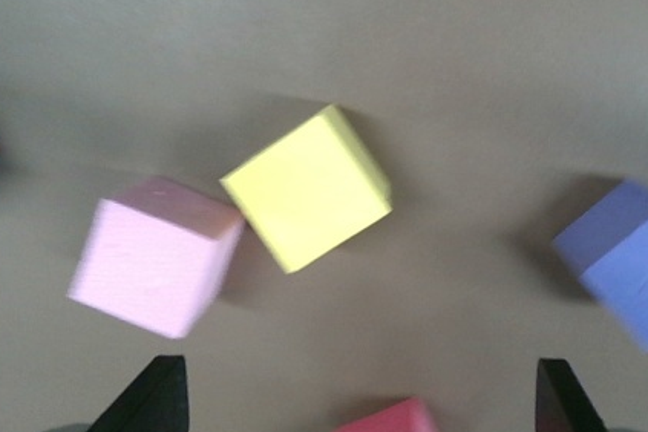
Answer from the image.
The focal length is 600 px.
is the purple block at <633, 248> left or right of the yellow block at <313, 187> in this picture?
Right
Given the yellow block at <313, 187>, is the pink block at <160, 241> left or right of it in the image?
Left
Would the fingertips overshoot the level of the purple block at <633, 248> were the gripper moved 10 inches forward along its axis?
Yes
